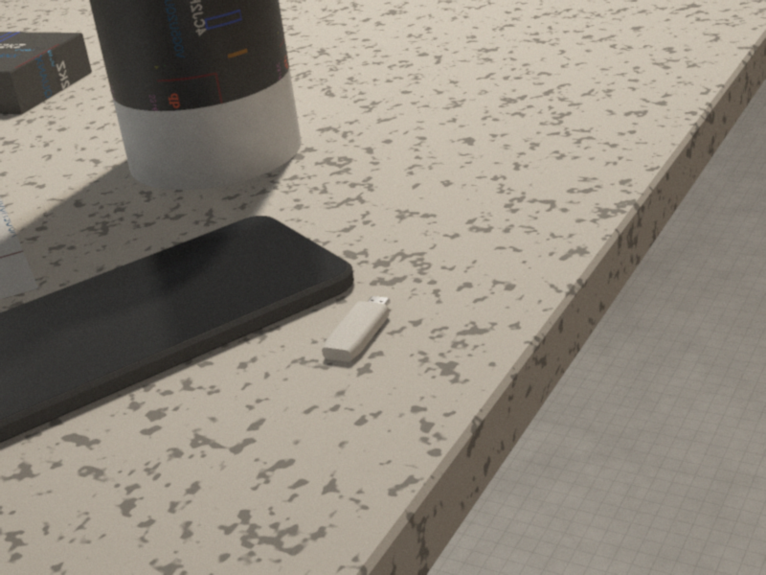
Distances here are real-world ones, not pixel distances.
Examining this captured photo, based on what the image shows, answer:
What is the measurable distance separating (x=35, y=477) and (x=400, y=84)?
1.161 feet

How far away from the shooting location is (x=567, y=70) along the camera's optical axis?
65.3 cm

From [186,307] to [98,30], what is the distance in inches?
6.90

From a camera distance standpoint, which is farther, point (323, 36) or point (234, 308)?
point (323, 36)

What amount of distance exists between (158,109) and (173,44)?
0.033 metres

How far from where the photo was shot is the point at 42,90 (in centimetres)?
70.8

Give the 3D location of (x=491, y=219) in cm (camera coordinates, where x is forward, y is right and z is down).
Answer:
(50.3, 4.6, -2.9)

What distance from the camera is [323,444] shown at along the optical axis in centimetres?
37.8

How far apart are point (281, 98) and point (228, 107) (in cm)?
3.3

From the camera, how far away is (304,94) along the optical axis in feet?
2.193

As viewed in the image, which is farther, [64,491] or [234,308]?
[234,308]

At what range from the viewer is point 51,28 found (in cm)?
85.5

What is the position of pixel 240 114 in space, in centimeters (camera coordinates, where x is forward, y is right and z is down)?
(55.6, -6.6, -8.1)

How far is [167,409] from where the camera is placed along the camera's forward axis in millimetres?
405

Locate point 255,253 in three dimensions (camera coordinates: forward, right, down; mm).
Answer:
(483, -52, -14)

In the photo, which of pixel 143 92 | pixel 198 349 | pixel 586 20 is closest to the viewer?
pixel 198 349

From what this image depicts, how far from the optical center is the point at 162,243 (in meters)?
0.520

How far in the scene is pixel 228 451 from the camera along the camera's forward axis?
38.0cm

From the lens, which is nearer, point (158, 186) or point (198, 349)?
point (198, 349)

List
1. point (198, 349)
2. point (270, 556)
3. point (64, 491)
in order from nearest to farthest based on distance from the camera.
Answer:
point (270, 556)
point (64, 491)
point (198, 349)

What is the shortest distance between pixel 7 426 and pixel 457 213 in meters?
0.210

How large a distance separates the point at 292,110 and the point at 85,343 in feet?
0.647

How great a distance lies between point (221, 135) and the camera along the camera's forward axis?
21.92 inches
